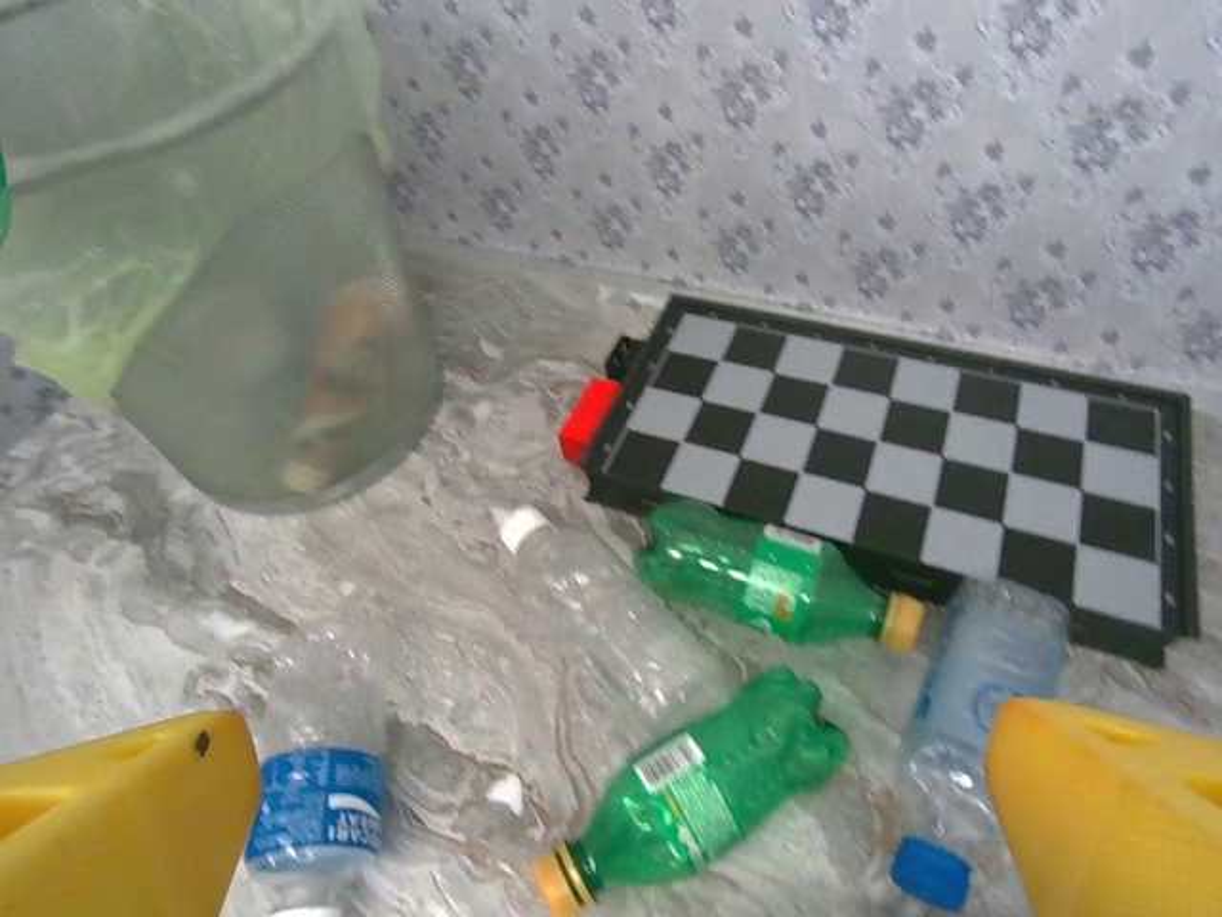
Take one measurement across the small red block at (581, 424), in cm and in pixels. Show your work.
True span ≈ 6.7 cm
Edge pixels: (565, 455), (608, 378)
Span in pixels = sqrt((608 - 565)^2 + (455 - 378)^2) = 88 px
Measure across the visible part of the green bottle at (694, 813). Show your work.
True span ≈ 5.7 cm
Edge pixels: (647, 746), (721, 852)
Span in pixels = sqrt((721 - 647)^2 + (852 - 746)^2) = 129 px
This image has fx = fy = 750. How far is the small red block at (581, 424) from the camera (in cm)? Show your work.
Depth = focal length * true span / span in pixels = 750 * 6.7 / 88 = 57.1 cm
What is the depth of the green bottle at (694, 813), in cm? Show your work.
Depth = focal length * true span / span in pixels = 750 * 5.7 / 129 = 33.1 cm
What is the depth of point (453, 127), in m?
0.655
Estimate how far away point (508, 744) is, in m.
0.423
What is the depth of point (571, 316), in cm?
64.7
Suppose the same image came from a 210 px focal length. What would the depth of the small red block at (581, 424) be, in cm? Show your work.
Depth = focal length * true span / span in pixels = 210 * 6.7 / 88 = 16.0 cm
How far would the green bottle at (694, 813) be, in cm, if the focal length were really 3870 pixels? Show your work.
Depth = focal length * true span / span in pixels = 3870 * 5.7 / 129 = 171.0 cm
